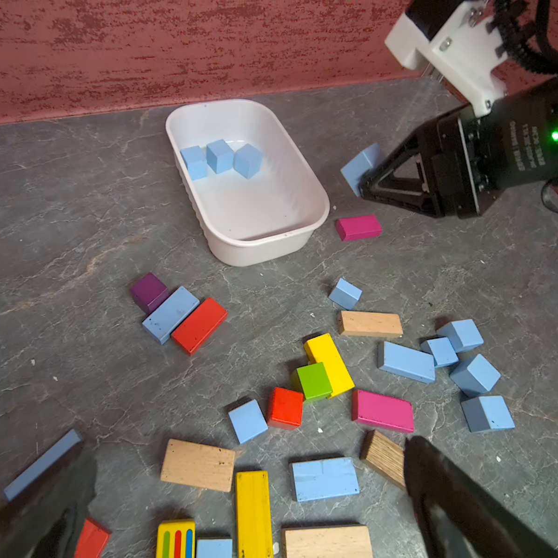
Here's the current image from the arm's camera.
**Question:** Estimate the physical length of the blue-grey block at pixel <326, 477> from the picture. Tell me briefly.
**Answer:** around 2.3 in

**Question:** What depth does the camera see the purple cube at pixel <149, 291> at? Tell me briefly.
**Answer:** 13.4 in.

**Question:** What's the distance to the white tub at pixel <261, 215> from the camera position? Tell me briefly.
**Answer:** Maybe 17.8 in.

